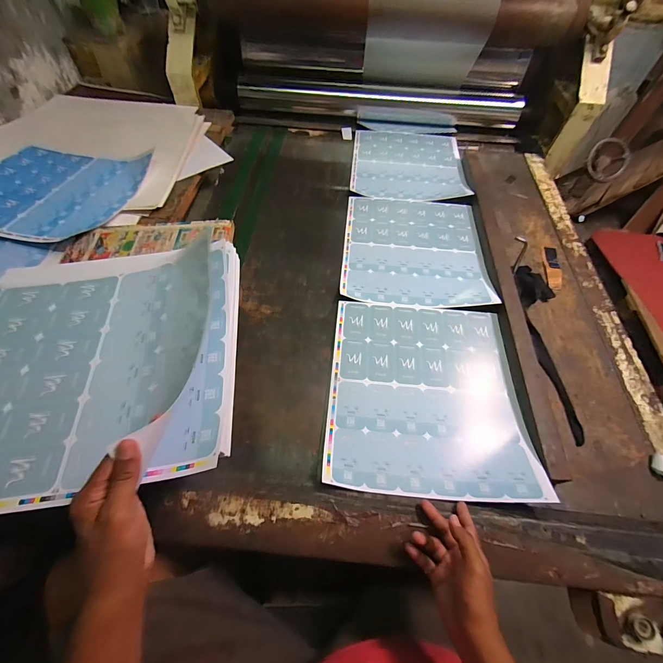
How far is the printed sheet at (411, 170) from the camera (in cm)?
102.8
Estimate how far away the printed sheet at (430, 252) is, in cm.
81.4
